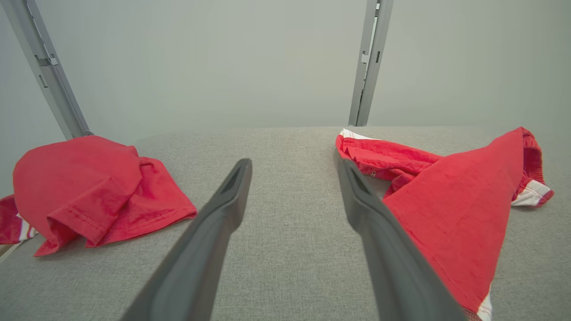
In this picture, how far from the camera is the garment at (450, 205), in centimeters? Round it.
24 centimeters
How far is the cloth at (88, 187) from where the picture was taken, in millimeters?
240 millimeters
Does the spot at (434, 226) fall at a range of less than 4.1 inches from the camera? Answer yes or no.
No
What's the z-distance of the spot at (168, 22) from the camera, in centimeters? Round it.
64 centimeters
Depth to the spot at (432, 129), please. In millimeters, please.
511 millimeters
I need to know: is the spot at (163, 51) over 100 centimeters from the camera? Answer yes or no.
No
